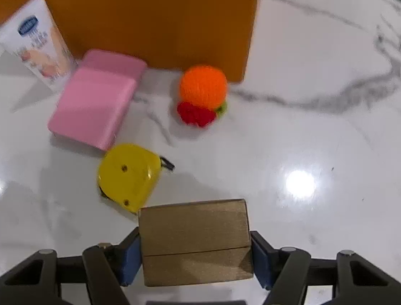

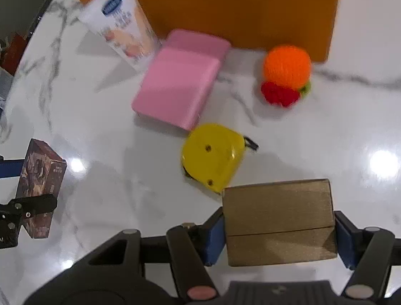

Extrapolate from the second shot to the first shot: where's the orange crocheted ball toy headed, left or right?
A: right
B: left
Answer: B: left
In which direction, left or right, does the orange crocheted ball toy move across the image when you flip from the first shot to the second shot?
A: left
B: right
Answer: B: right
